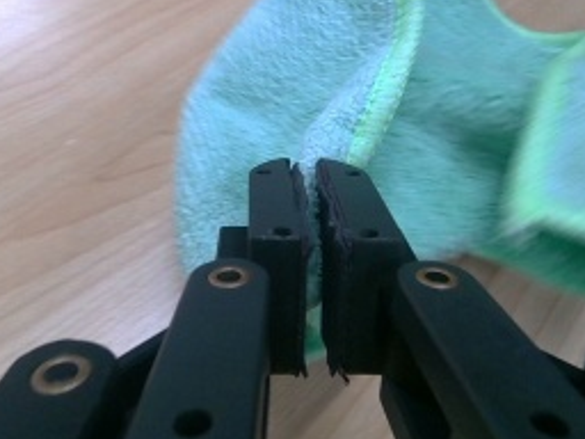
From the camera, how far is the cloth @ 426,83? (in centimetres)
The camera is 17.0 centimetres from the cloth @ 426,83.
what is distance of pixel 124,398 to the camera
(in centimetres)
Depth: 6.4 centimetres.
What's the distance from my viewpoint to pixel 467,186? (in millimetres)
I'd say 166 millimetres.
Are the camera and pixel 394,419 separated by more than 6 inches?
No.
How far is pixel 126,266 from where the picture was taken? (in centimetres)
Close to 14.7 centimetres.
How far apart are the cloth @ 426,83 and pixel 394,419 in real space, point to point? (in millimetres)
124 millimetres
